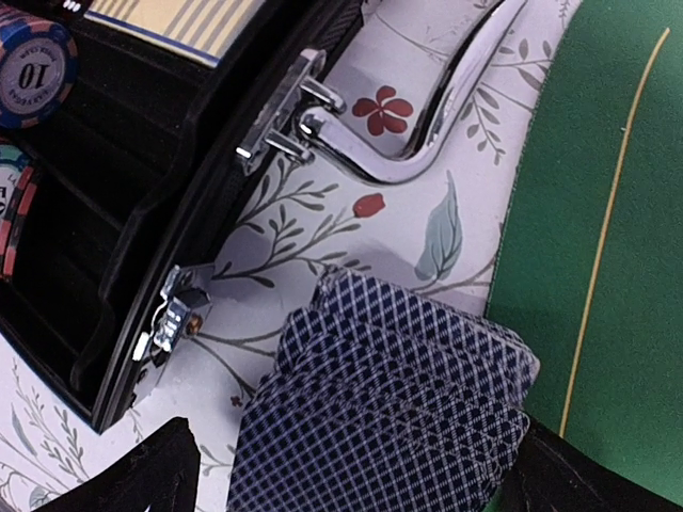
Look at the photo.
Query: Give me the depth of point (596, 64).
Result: 9.7 centimetres
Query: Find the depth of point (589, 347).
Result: 10.0 centimetres
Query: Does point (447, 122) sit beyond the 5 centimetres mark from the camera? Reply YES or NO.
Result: YES
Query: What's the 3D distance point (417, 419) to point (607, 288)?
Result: 7.8 centimetres
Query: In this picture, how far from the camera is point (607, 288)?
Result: 9.9 centimetres
